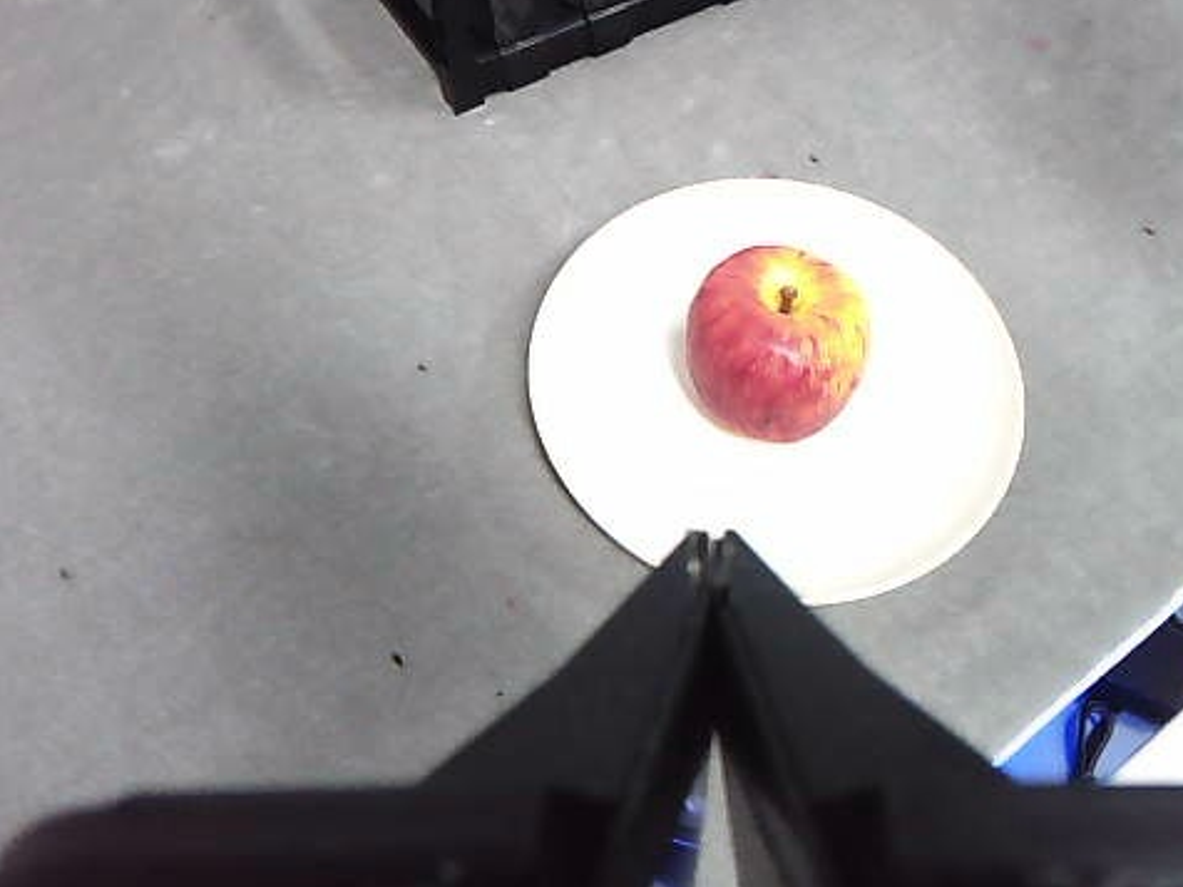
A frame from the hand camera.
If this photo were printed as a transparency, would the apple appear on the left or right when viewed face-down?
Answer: left
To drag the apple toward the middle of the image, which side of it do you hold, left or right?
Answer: left
